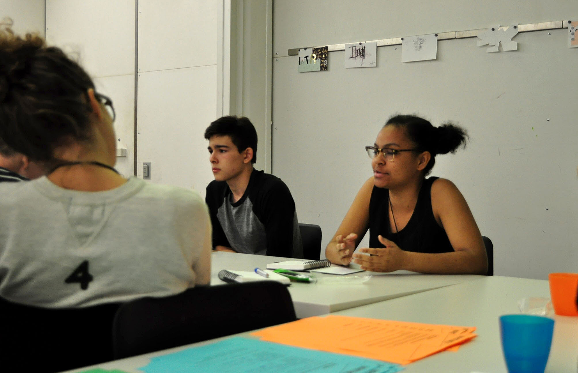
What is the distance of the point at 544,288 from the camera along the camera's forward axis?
1.47m

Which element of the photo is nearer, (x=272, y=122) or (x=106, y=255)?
(x=106, y=255)

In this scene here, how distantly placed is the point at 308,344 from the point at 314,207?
8.60 feet

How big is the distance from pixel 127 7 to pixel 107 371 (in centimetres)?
379

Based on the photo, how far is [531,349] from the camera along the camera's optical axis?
2.23 feet

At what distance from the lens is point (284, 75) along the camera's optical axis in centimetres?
361

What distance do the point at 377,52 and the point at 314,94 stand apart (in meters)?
0.49

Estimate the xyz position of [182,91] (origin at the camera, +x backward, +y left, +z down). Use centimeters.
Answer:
(-379, 75, -67)

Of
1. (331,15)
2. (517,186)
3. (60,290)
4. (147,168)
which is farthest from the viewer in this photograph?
(147,168)

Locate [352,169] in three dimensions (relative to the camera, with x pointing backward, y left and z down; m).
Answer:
(-3.32, -0.39, -0.10)

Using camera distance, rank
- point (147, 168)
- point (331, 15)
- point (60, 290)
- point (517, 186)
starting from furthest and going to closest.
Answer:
point (147, 168) → point (331, 15) → point (517, 186) → point (60, 290)

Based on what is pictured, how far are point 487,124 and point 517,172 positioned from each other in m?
0.30

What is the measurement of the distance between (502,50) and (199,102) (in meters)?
1.94

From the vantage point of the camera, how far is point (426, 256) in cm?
173

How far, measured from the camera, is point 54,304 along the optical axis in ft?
2.74

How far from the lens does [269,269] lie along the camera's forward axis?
5.56ft

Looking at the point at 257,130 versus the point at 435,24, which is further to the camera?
the point at 257,130

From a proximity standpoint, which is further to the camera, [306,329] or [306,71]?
[306,71]

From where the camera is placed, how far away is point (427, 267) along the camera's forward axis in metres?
1.72

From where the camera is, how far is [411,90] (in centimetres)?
312

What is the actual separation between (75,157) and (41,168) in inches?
2.4

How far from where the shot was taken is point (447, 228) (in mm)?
1962

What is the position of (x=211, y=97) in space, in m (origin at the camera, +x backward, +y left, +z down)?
(-3.63, 0.52, -0.60)
